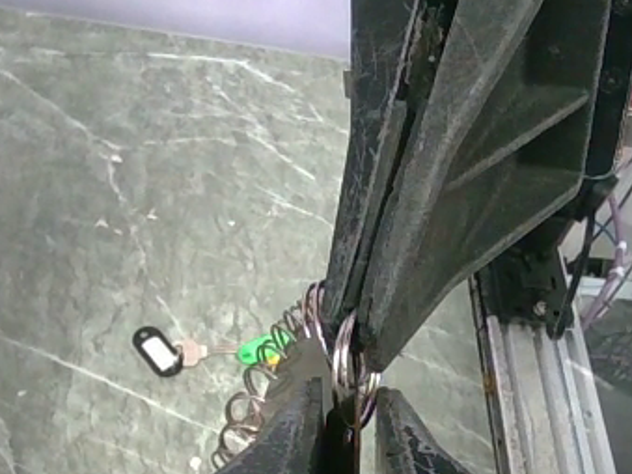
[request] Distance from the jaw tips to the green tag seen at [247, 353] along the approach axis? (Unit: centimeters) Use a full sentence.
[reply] In the pointing direction, the distance still to close between the jaws and the green tag seen at [247, 353] is 25.7 cm.
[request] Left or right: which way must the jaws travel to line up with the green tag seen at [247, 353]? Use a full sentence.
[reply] With respect to the fingers, the green tag seen at [247, 353] is located on the left.
